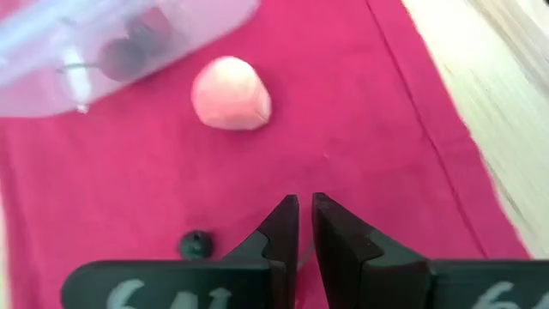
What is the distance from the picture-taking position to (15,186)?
6.24 inches

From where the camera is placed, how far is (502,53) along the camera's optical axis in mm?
110

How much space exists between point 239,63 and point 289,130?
36 mm

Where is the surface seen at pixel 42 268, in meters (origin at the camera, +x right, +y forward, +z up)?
(-0.127, 0.149, -0.060)

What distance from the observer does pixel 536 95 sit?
0.106 meters

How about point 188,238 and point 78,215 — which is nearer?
point 188,238

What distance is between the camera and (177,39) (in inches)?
5.29

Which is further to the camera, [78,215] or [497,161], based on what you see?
[78,215]

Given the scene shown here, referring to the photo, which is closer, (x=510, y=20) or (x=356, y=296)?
(x=356, y=296)

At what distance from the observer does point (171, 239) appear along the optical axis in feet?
0.438

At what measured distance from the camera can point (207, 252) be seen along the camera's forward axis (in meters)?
0.125

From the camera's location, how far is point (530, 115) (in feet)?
0.348

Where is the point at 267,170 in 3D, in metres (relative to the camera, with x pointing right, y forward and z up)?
(-0.005, 0.126, -0.006)

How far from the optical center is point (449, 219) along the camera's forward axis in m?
0.107

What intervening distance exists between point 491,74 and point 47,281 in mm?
235

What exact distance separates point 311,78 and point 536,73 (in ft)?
0.286

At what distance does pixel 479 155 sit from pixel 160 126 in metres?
0.143

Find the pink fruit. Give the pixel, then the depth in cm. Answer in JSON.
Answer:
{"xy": [230, 93], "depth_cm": 11.0}
